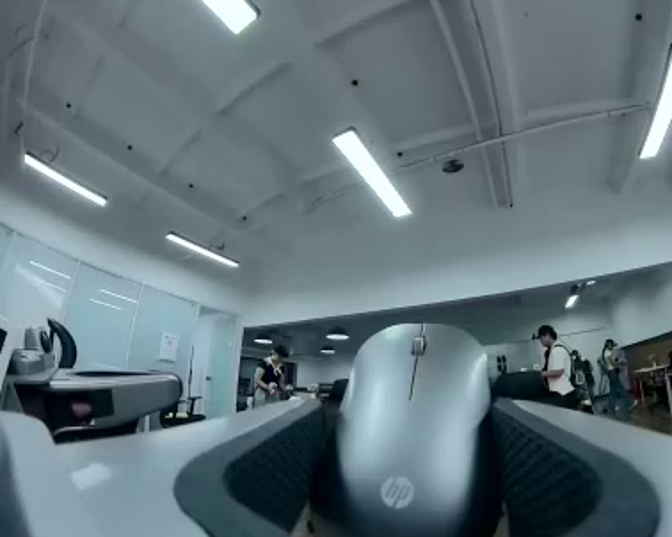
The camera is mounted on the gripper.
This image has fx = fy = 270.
Q1. Determine whether the spot at (x=475, y=281) is positioned at a distance of less than 6 meters from the camera. True or false?
A1. true

Q2. Let me know the depth of the spot at (x=308, y=267). (in m)
A2. 5.29 meters

Q3. The spot at (x=352, y=342) is how far from the camera, in m?
A3. 6.12 meters

Q4. Give the 3D distance separating the spot at (x=272, y=322) and the spot at (x=352, y=342). (in m)
A4. 1.87 meters

Q5. In the actual world, the spot at (x=308, y=267) is how far from the spot at (x=475, y=281), in m?
A5. 3.13 meters

